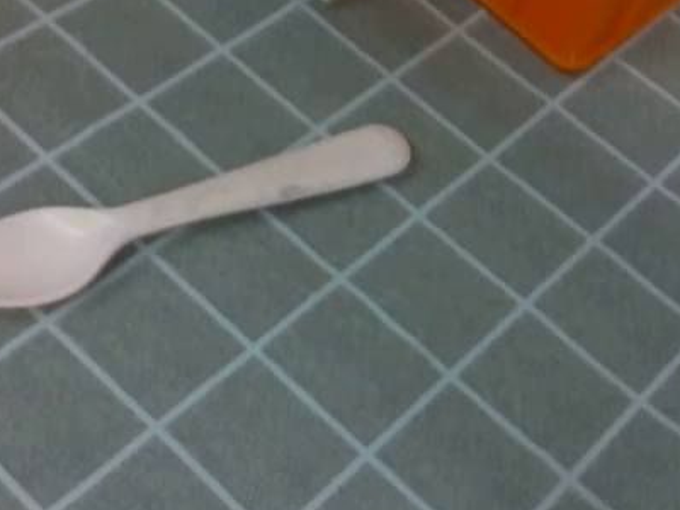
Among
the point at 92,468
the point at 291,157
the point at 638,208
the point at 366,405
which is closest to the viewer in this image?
the point at 92,468

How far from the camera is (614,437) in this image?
312 mm

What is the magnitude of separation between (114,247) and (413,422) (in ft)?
0.34

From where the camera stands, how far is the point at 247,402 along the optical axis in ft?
0.99

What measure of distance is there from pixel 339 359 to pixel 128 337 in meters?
0.06

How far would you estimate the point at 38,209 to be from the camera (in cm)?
32.0

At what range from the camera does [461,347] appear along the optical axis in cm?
32.3

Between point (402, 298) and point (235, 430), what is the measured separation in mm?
71

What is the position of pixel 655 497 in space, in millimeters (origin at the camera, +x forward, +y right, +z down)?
(303, 94, 72)

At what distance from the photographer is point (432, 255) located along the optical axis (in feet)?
1.12

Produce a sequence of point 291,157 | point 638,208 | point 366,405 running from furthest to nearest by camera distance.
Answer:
point 638,208, point 291,157, point 366,405

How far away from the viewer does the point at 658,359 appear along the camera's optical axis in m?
0.33

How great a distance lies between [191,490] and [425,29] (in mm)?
204

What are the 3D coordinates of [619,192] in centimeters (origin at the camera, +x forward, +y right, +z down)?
(36.8, 10.0, -2.2)

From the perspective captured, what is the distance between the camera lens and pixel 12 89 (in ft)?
1.17

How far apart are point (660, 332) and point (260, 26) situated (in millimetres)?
181

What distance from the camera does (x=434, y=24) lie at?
40.2 cm

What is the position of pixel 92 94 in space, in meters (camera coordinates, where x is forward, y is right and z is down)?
(0.360, -0.084, -0.054)

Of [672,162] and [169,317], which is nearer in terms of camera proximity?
[169,317]

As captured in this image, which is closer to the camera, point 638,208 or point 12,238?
point 12,238

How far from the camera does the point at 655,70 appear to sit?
1.328ft

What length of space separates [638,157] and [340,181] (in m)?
0.12
